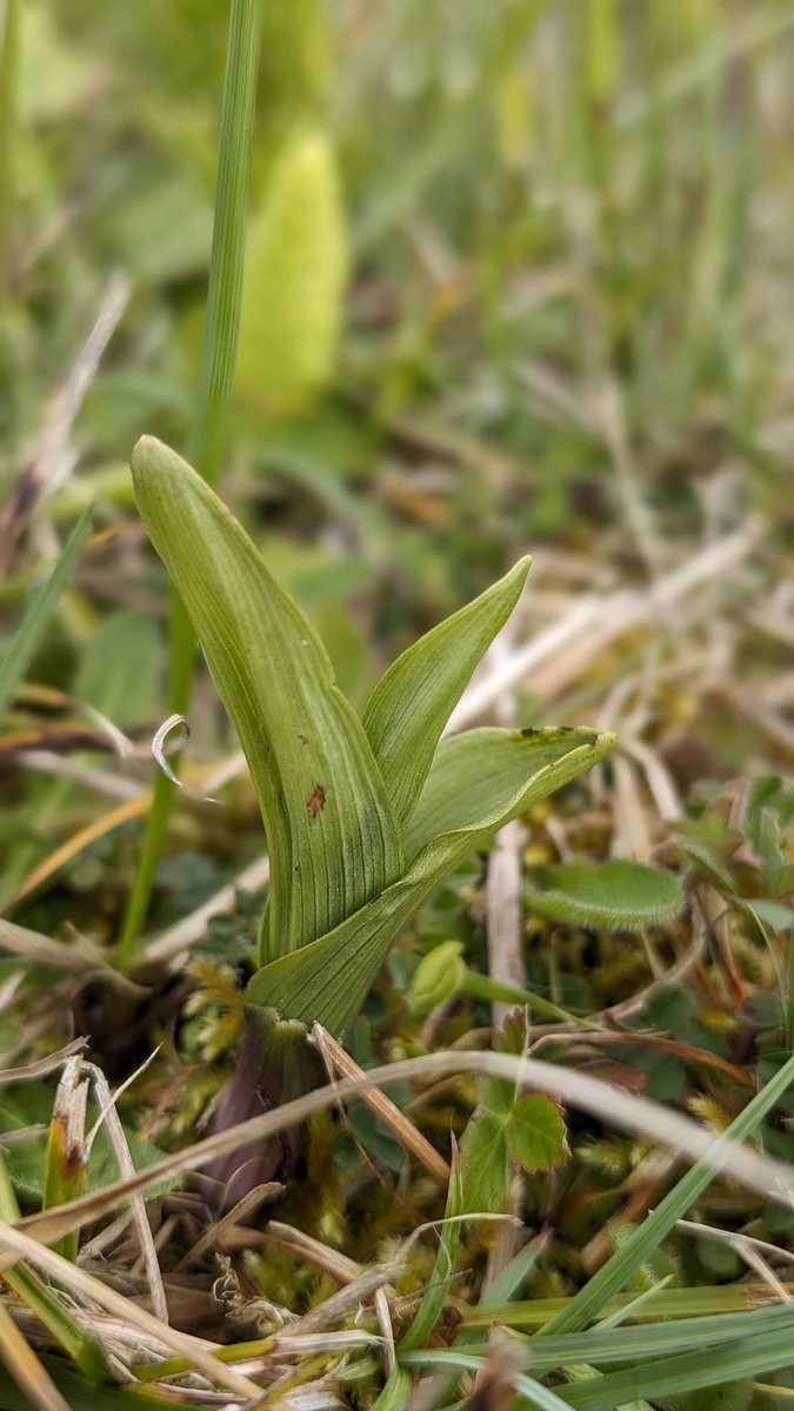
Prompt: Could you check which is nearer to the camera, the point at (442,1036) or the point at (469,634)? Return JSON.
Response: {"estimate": "point at (469,634)"}

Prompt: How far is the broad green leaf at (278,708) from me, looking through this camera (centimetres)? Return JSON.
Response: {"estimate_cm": 13.9}

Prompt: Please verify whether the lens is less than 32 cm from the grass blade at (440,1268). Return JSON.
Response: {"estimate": true}

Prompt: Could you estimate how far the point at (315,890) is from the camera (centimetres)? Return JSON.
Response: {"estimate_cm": 14.8}

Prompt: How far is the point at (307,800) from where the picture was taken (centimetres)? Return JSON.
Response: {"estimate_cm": 14.3}

